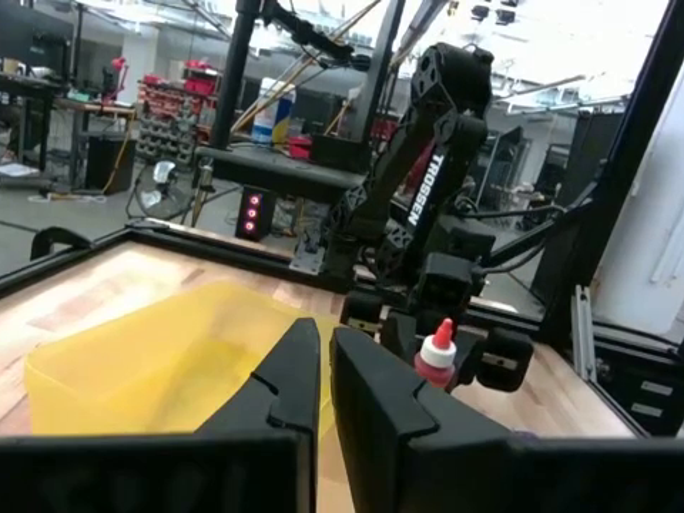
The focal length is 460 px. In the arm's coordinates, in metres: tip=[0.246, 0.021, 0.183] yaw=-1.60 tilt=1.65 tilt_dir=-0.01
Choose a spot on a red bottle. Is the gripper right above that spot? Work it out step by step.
Red bottle: at (433, 361)
Going straight down, the gripper lands: below the image
Offset right in the image ≈ 0.141 m
Offset up in the image ≈ 0.254 m
Image right, in the arm's axes = (cos(yaw), sin(yaw)) = (cos(-1.60), sin(-1.60)) = (-0.029, -1.000)
Image up, in the arm's axes = (-sin(yaw), cos(yaw)) = (1.000, -0.029)
Move = offset right × image right + offset up × image up = 0.141 × (-0.029, -1.000) + 0.254 × (1.000, -0.029) = (0.250, -0.148) m
Target = tip + move = (0.246, 0.021) + (0.250, -0.148) = (0.496, -0.127) m
Distance to move = √(0.250² + (-0.148)²) = 0.291 m
Lined up (within 0.02 m)? 0.291 ≥ 0.02, so no
